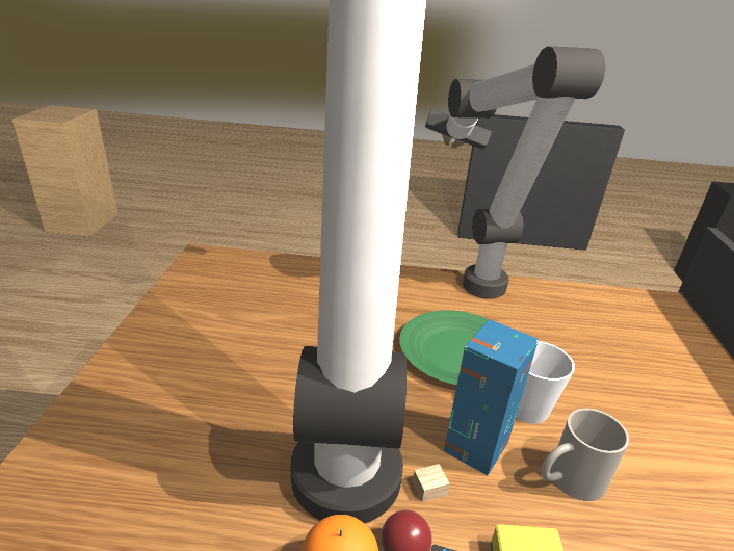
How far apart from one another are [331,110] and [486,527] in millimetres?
505

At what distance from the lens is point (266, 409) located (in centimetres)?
76.0

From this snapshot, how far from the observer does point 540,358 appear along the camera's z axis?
2.580ft

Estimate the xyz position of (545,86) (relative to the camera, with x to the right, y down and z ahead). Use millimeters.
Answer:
(261, -276, 762)

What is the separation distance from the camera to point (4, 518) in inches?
23.26

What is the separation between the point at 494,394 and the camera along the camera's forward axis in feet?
2.033

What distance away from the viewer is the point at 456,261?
9.594 feet

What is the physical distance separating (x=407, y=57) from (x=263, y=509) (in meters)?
0.522

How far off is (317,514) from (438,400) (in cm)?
27.0

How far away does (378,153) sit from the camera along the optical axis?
1.491 feet

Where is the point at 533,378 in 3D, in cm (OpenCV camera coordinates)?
(23.1, 14.3, 71.4)

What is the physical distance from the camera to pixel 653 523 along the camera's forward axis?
633 millimetres

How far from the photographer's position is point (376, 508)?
60.3cm

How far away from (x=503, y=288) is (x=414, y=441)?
44.4 centimetres

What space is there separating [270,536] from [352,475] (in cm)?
11.5

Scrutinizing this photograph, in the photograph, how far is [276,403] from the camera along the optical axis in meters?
0.770

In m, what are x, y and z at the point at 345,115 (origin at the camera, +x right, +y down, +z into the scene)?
(-0.018, -0.137, 0.447)

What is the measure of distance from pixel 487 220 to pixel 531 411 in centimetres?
38.0

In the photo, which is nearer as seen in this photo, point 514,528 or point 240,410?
point 514,528
